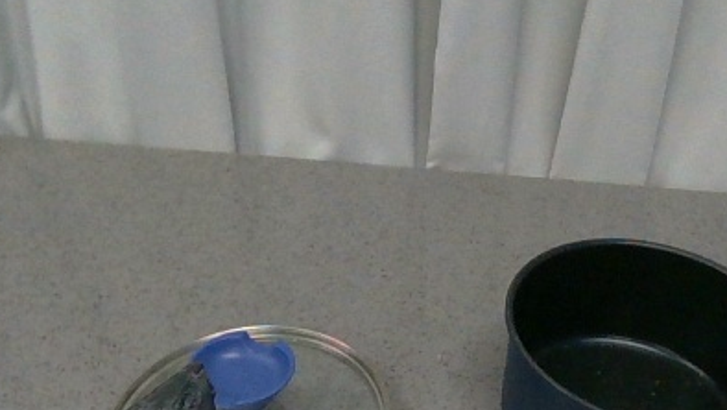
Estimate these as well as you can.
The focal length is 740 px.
<question>Estimate the camera's range to the pot located at (x=655, y=368).</question>
<answer>roughly 50.9 centimetres</answer>
<question>Would you say the pot located at (x=655, y=368) is left or right of the gripper?</question>
<answer>right</answer>
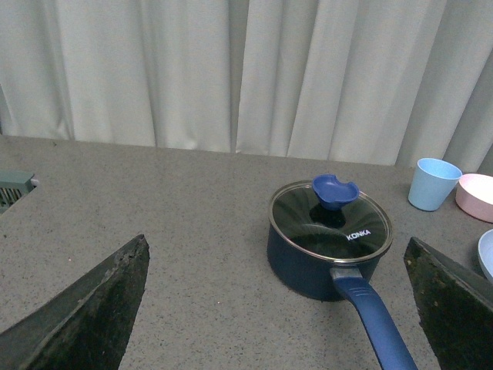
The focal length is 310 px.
<question>Estimate the camera's range to the pot located at (x=331, y=233).</question>
<answer>roughly 39.5 centimetres</answer>
<question>Would you say the pot located at (x=331, y=233) is left or right of the gripper?</question>
<answer>right</answer>
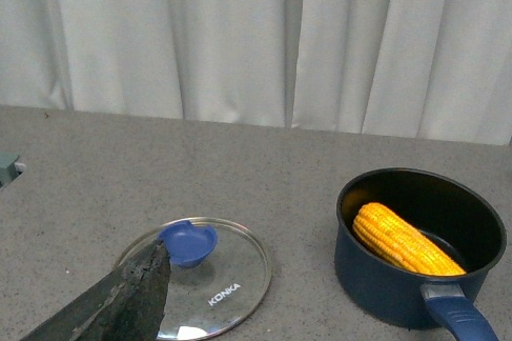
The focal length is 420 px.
<question>Estimate the camera's range to the pot located at (x=442, y=207).</question>
<answer>roughly 49.3 centimetres</answer>
<question>Would you say the lid located at (x=217, y=292) is left or right of the gripper?</question>
<answer>left</answer>
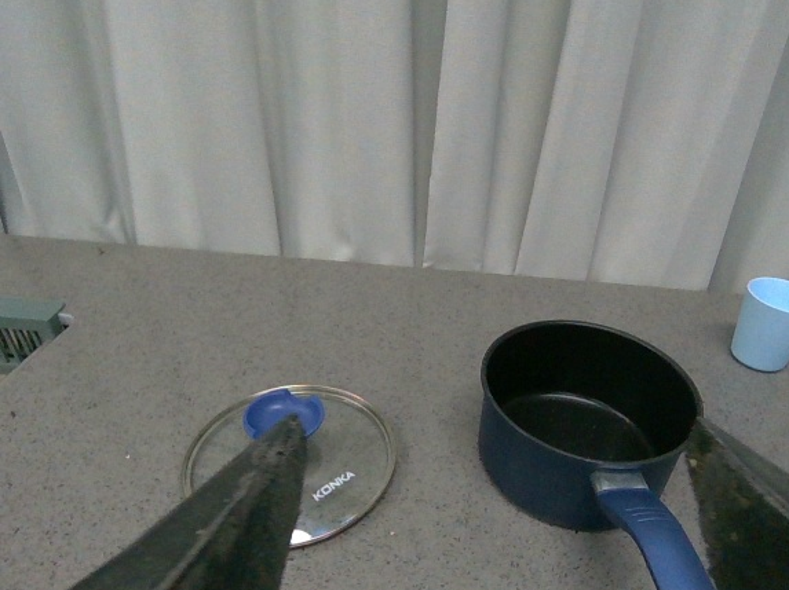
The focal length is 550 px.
<question>Estimate the camera's range to the lid located at (x=350, y=465).</question>
<answer>roughly 44.8 centimetres</answer>
<question>Would you say the pot located at (x=588, y=417) is left or right of the gripper?</question>
<answer>right</answer>
